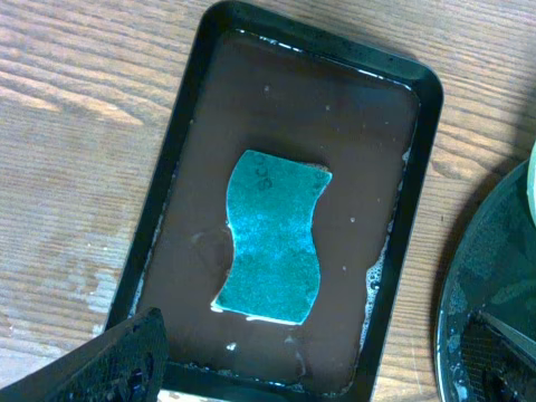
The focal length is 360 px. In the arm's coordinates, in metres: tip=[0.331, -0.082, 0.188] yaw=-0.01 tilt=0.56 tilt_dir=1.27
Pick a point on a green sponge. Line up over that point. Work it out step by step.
Green sponge: pixel (274, 241)
Spot straight below the gripper: (269, 264)
Gap right in the image ≈ 0.004 m
Gap up in the image ≈ 0.017 m
Image right, in the arm's axes = (cos(yaw), sin(yaw)) = (cos(-0.01), sin(-0.01)) = (1.000, -0.010)
Image up, in the arm's axes = (-sin(yaw), cos(yaw)) = (0.010, 1.000)
Move = gap right × image right + gap up × image up = 0.004 × (1.000, -0.010) + 0.017 × (0.010, 1.000) = (0.004, 0.017) m
New position = tip + move = (0.331, -0.082) + (0.004, 0.017) = (0.335, -0.065) m
Distance to move = √(0.004² + 0.017²) = 0.017 m
Lined up already (within 0.02 m)? 0.017 < 0.02, so yes
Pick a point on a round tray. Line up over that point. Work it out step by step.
Round tray: pixel (491, 257)
Spot straight below the gripper: (269, 264)
Gap right in the image ≈ 0.189 m
Gap up in the image ≈ 0.005 m
Image right, in the arm's axes = (cos(yaw), sin(yaw)) = (cos(-0.01), sin(-0.01)) = (1.000, -0.010)
Image up, in the arm's axes = (-sin(yaw), cos(yaw)) = (0.010, 1.000)
Move = gap right × image right + gap up × image up = 0.189 × (1.000, -0.010) + 0.005 × (0.010, 1.000) = (0.189, 0.003) m
New position = tip + move = (0.331, -0.082) + (0.189, 0.003) = (0.520, -0.079) m
Distance to move = √(0.189² + 0.003²) = 0.189 m
Lined up already (within 0.02 m)? 0.189 ≥ 0.02, so no
